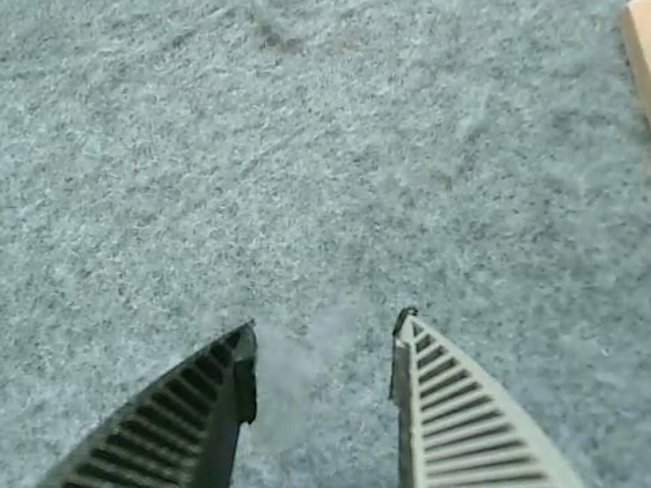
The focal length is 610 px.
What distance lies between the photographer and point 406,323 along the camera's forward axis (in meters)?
0.125

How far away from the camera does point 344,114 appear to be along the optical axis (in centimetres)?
16.6

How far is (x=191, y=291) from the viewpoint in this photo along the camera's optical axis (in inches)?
6.41

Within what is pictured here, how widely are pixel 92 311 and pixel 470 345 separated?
0.332 ft

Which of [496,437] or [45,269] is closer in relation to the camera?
[496,437]

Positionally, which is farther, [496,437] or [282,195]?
[282,195]

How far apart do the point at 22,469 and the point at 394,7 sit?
0.161m

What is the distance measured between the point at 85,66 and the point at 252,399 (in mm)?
126

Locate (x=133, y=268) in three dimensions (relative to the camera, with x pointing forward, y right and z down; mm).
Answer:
(168, -54, 7)

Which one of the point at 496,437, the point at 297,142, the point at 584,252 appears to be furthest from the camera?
the point at 297,142

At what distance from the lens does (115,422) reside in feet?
0.311

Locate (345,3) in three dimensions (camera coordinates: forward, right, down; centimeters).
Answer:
(17.4, 0.6, -6.8)

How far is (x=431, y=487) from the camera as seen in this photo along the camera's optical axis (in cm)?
8.5

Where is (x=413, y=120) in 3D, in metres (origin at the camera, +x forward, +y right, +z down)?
(0.162, 0.023, -0.032)

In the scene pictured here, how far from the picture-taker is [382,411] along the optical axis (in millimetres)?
146

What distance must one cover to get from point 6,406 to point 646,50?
18.6cm

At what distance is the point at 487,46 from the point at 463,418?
10.3 cm

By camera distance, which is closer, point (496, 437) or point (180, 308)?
point (496, 437)

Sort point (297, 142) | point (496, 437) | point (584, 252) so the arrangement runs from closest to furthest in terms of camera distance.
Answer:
point (496, 437) → point (584, 252) → point (297, 142)

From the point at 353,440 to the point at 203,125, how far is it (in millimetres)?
96

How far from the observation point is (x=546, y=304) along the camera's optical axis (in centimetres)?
14.4

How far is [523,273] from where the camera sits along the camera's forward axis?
0.147 metres

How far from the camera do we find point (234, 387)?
0.115 metres
